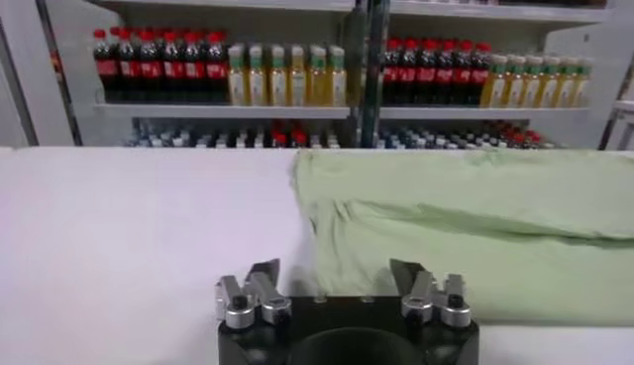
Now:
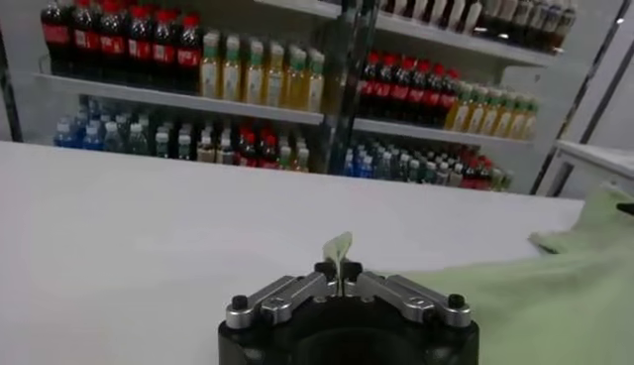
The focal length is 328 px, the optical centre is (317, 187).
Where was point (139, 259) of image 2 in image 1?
[143, 223]
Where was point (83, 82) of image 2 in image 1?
[132, 107]
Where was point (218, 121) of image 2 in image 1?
[252, 128]
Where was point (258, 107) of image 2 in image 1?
[285, 108]
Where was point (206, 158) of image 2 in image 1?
hidden
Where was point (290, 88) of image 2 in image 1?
[314, 86]
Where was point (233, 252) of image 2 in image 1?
[227, 215]
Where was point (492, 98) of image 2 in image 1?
[532, 66]
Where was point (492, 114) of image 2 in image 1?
[535, 84]
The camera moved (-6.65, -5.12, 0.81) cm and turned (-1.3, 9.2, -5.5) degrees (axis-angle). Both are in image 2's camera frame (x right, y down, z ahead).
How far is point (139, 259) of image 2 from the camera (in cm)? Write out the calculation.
In image 1: (143, 223)
Lens distortion: small
Corrected for the turn = (143, 223) rotated by (1.3, -9.2, 5.5) degrees = (66, 198)
Disparity in x = 66 - 139 = -73 px
Pixels from centre = 66 - 317 = -251 px
Depth = (focal length * move right - pixels from centre * move ahead) / disparity = (328 * (-6.65) - (-251) * 0.81) / (-73) = (-2181.2 - (-203.31)) / (-73) = -1977.89 / (-73) = 27.1 cm
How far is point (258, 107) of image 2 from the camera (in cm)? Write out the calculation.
In image 1: (285, 108)
Lens distortion: small
Corrected for the turn = (285, 108) rotated by (1.3, -9.2, 5.5) degrees = (239, 92)
Disparity in x = 239 - 258 = -19 px
Pixels from centre = 239 - 317 = -78 px
Depth = (focal length * move right - pixels from centre * move ahead) / disparity = (328 * (-6.65) - (-78) * 0.81) / (-19) = (-2181.2 - (-63.18)) / (-19) = -2118.02 / (-19) = 111.5 cm
